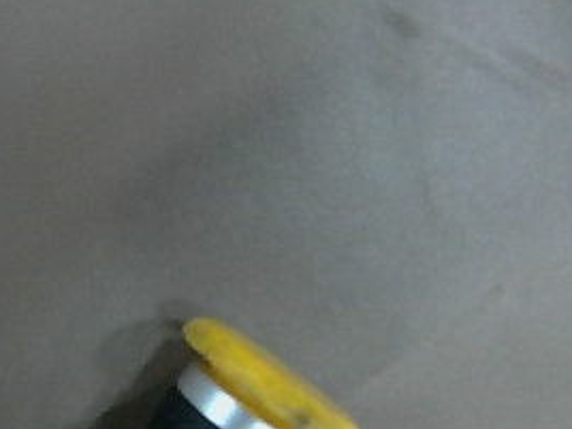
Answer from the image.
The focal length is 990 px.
(1) Checking: how far is the surface at (x=415, y=5) from my camera right now?
Options: 20.5 cm | 32.5 cm
Solution: 20.5 cm
(2) Say the depth of the surface at (x=521, y=92).
Options: 21.3 cm | 10.8 cm
Solution: 21.3 cm
(3) The surface at (x=530, y=402) to the surface at (x=521, y=92), how far?
Options: 9.8 cm | 6.6 cm
Solution: 6.6 cm
(4) 40 cm: is the surface at (x=267, y=3) farther than that from the camera?
Options: No | Yes
Solution: No
(5) how far away is the surface at (x=545, y=259) from the camera in this shot
Options: 41.8 cm | 21.7 cm
Solution: 21.7 cm
(6) Checking: how far is the surface at (x=423, y=368) from the surface at (x=218, y=156)?
Options: 12.5 cm | 6.2 cm
Solution: 6.2 cm
(7) Let me know the depth of the surface at (x=218, y=156).
Options: 42.3 cm | 19.5 cm
Solution: 19.5 cm
